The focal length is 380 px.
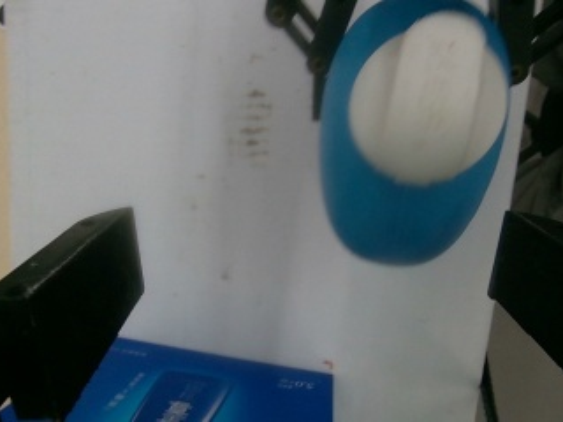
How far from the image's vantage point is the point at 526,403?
1008 mm

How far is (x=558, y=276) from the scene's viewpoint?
0.076 meters

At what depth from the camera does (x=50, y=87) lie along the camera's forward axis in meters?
0.383

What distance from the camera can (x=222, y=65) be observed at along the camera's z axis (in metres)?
0.359

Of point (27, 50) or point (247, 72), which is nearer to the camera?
point (247, 72)

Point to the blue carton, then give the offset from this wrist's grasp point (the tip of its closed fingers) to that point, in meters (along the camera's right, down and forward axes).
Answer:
(185, 391), offset (-0.090, 0.147, 0.211)

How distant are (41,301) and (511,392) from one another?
1.241 metres

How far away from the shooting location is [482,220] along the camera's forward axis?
34.6 cm

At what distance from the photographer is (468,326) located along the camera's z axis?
14.16 inches

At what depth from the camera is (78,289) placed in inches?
2.78

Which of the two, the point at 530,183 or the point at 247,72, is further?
the point at 530,183

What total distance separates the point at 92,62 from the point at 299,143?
222mm

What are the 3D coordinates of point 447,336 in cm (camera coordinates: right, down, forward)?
(15.8, 12.0, 36.3)

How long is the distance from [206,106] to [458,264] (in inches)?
10.99

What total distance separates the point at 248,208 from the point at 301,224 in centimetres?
5.3

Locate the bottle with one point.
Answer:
[414, 203]

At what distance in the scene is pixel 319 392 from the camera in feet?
1.127

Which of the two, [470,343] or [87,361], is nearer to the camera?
[87,361]

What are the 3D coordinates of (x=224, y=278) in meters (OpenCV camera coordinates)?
(-0.058, 0.068, 0.384)
